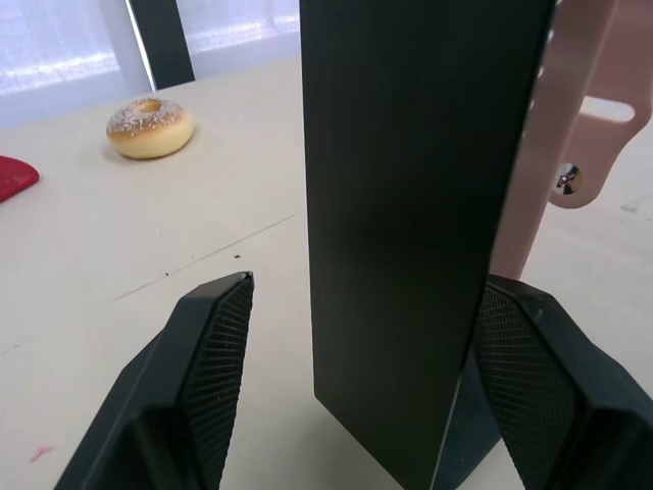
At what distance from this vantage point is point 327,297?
115mm

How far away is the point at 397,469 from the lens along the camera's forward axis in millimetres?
119

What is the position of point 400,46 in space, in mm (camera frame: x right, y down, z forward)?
(14, -35, 70)

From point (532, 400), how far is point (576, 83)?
0.057m

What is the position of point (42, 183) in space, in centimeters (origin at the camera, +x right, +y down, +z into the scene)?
(-25.1, -5.5, 35.7)

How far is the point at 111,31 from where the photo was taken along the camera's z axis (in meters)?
0.647

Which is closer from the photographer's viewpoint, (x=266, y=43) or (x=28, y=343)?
(x=28, y=343)

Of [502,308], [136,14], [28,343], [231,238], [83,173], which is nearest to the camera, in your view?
[502,308]

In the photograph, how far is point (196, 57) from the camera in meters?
0.736

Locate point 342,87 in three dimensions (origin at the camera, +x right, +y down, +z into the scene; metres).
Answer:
(0.004, -0.033, 0.084)

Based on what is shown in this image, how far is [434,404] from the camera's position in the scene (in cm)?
9.4

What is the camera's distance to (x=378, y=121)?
0.080 metres

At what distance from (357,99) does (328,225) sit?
0.033 metres

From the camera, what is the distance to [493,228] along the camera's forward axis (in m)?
0.071

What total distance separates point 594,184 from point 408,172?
66 mm

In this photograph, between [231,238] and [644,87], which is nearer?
[644,87]

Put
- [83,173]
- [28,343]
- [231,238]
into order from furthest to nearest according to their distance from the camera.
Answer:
1. [83,173]
2. [231,238]
3. [28,343]

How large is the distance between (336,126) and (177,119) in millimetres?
335

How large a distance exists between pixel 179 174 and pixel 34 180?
131mm

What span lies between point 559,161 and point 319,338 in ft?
0.274

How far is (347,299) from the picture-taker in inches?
4.23

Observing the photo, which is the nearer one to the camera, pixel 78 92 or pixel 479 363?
pixel 479 363

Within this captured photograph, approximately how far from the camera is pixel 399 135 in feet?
0.252
